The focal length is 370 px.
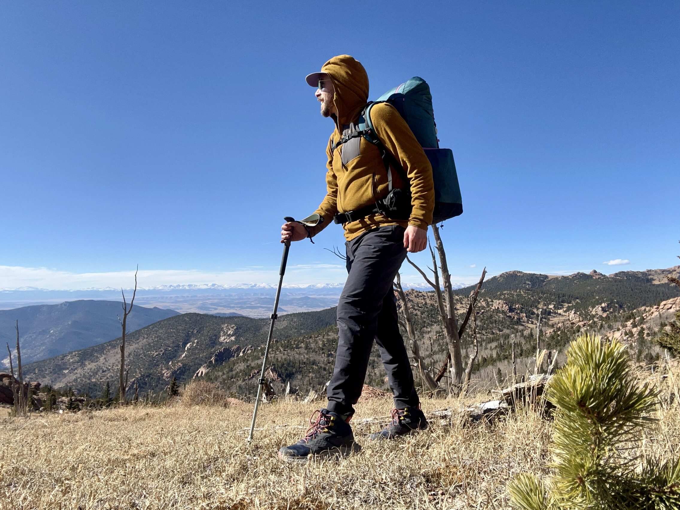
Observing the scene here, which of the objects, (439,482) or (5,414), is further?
(5,414)

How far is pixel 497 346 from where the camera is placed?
65919 millimetres

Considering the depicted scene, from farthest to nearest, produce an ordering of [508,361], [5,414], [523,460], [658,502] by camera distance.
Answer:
1. [508,361]
2. [5,414]
3. [523,460]
4. [658,502]

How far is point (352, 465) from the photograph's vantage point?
1.81 metres

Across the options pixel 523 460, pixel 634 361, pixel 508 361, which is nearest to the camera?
pixel 634 361

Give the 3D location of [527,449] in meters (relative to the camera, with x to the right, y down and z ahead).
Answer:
(0.93, 0.97, 1.86)

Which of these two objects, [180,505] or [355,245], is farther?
[355,245]

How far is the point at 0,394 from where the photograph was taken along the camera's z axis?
40151mm

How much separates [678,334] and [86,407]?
3541 centimetres

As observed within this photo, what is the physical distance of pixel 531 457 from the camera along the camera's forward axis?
5.84 ft

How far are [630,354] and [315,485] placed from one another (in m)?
1.35

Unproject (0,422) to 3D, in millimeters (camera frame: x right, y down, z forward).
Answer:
(-5799, 2841, 6231)

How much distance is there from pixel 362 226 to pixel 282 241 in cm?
70

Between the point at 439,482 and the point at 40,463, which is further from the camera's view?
the point at 40,463

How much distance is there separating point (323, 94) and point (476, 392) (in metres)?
4.01

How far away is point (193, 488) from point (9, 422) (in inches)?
272

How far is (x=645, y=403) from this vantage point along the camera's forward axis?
74 centimetres

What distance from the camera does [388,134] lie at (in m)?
2.34

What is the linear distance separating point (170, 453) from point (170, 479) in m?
0.57

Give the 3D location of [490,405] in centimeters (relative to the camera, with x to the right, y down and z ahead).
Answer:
(116, 116, 287)

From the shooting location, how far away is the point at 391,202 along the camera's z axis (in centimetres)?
233

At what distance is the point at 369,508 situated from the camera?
142cm

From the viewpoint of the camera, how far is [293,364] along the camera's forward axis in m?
74.2
